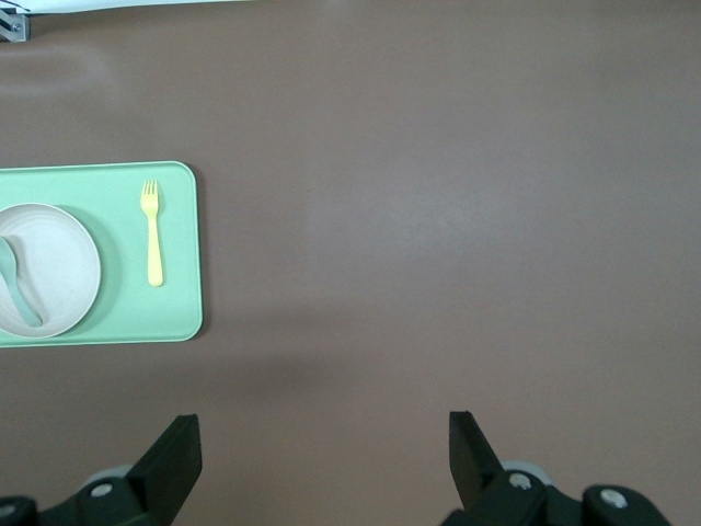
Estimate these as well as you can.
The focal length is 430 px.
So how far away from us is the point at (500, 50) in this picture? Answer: The point at (500, 50) lies at roughly 612 mm from the camera.
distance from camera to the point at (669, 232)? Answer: The range from the camera to the point at (669, 232) is 610 mm.
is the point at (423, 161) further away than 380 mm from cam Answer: Yes.
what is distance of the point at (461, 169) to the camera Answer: Looking through the camera, the point at (461, 169) is about 617 mm away.
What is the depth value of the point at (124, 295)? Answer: The z-distance from the camera to the point at (124, 295) is 630 mm.
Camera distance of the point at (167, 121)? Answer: The range from the camera to the point at (167, 121) is 627 mm.
